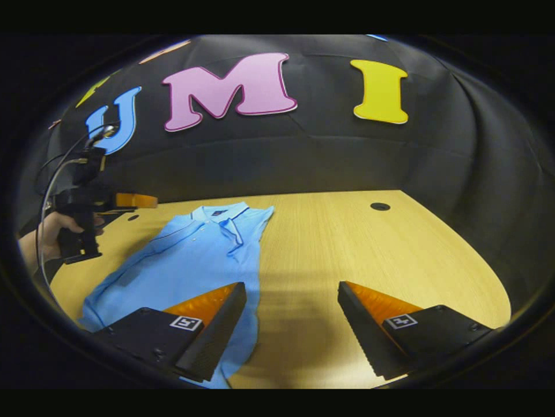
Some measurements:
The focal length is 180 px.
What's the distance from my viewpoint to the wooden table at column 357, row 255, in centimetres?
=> 26.9 centimetres
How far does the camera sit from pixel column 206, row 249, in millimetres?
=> 343 millimetres
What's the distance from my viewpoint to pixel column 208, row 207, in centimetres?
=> 55.6 centimetres
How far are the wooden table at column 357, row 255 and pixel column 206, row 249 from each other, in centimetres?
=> 30.1 centimetres
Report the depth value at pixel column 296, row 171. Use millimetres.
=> 547 millimetres
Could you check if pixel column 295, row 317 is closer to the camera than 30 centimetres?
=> yes
